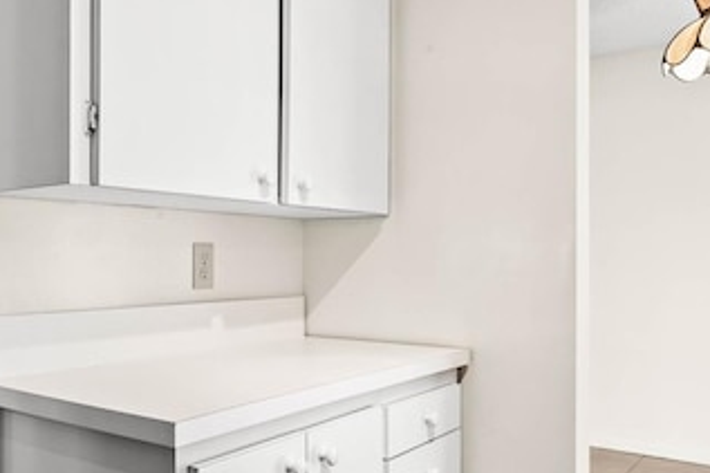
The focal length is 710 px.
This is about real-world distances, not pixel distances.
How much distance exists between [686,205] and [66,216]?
12.4ft

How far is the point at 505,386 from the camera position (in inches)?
75.2

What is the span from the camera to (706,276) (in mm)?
4309

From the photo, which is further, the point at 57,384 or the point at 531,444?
the point at 531,444

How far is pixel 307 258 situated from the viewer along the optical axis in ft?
7.58

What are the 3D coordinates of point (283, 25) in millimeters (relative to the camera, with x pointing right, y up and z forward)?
(-175, 485, 1710)

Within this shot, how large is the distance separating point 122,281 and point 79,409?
0.57 m

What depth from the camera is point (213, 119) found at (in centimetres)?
149

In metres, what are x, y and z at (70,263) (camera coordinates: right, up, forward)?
(-0.65, -0.06, 1.56)

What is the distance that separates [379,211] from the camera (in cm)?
208

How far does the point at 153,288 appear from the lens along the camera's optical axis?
5.79 ft

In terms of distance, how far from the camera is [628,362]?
4535 mm

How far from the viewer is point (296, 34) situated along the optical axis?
174 cm

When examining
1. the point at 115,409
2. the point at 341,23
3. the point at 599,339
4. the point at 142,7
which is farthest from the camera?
the point at 599,339

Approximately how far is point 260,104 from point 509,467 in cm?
112

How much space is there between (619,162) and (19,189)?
158 inches

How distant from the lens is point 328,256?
2.27 meters

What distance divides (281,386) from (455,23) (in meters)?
1.19

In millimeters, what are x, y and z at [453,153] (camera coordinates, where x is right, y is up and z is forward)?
(259, 220, 2042)

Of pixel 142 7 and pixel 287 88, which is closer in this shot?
pixel 142 7

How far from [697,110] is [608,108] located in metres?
0.49

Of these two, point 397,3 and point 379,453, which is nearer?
point 379,453

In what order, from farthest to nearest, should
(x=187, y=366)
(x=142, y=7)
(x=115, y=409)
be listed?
1. (x=187, y=366)
2. (x=142, y=7)
3. (x=115, y=409)
